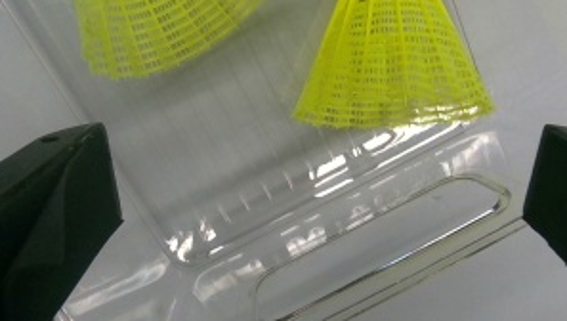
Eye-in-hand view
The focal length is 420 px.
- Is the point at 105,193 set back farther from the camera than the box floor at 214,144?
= no
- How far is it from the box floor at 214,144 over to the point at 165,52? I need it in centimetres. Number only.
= 4.0
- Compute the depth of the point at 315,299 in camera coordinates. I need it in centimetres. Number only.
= 19.5
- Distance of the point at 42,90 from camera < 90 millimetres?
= no
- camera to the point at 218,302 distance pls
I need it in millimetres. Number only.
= 189
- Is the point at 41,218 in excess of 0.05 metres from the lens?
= yes
